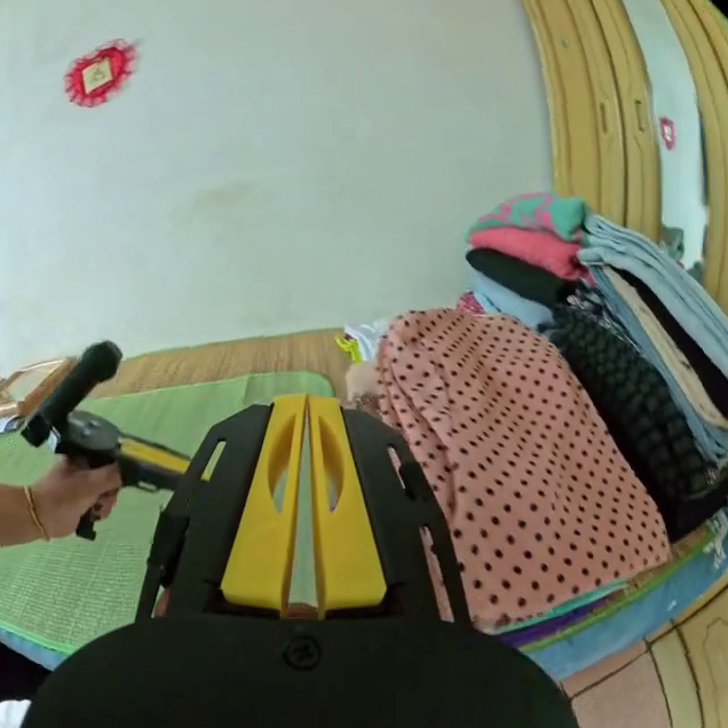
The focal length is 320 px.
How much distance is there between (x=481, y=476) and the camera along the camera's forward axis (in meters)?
0.288

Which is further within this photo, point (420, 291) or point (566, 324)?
point (420, 291)

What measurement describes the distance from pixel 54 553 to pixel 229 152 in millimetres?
1133

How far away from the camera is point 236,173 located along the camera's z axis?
0.842 m

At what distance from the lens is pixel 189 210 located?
0.864 metres

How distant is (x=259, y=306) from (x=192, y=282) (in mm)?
248

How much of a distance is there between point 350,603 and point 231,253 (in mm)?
1085

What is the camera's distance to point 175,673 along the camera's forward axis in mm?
29

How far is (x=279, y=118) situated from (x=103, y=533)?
1.147 metres

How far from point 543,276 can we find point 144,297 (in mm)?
1226

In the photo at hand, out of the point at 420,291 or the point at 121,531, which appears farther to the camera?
the point at 420,291

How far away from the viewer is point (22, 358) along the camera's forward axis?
94.1 centimetres

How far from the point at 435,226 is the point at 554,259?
1.458ft

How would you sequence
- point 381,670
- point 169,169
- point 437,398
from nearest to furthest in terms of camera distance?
point 381,670
point 437,398
point 169,169

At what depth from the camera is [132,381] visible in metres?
0.911

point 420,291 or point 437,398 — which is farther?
point 420,291

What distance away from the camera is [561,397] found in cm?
37.1

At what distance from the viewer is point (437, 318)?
45.9 centimetres

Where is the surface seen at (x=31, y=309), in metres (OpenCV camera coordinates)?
(-1.351, -0.291, 0.862)

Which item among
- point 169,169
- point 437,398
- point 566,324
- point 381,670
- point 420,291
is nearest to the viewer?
point 381,670

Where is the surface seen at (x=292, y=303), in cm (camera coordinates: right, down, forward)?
(-24.2, -21.2, 109.2)

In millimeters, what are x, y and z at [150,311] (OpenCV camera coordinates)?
(-768, -214, 1004)

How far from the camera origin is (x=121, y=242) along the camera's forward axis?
33.66 inches
